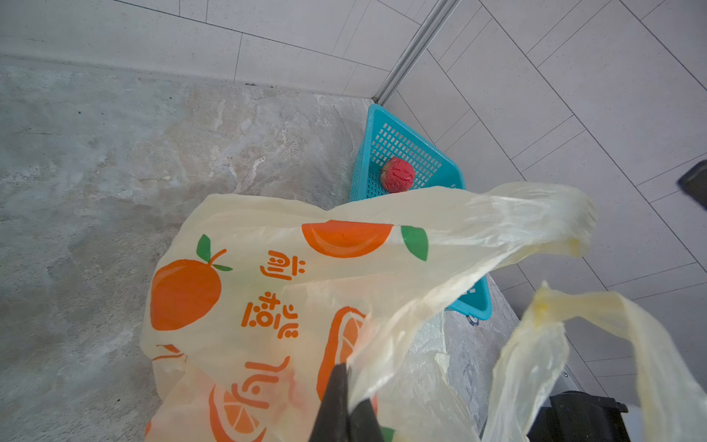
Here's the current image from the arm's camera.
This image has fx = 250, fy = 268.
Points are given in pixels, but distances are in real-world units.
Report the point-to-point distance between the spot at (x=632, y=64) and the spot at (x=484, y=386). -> Approx. 61.8 centimeters.
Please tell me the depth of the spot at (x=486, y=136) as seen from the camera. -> Approx. 63.3 centimeters.
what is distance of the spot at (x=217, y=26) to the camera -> Approx. 39.9 centimeters.
